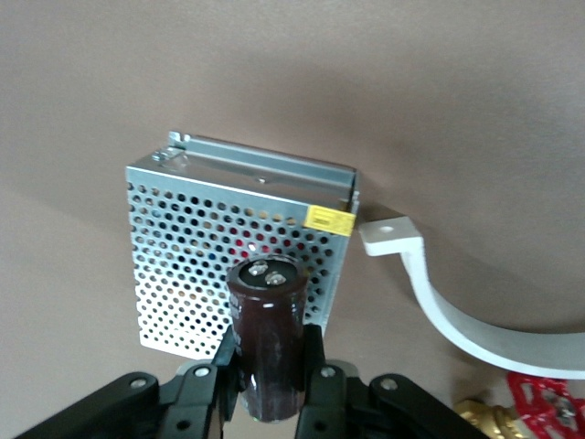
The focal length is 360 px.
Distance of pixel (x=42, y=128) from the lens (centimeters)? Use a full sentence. From the viewpoint of this photo, pixel (x=42, y=128) is 19.1 centimetres away.
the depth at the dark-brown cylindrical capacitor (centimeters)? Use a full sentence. The range from the camera to the dark-brown cylindrical capacitor is 11.9 centimetres.
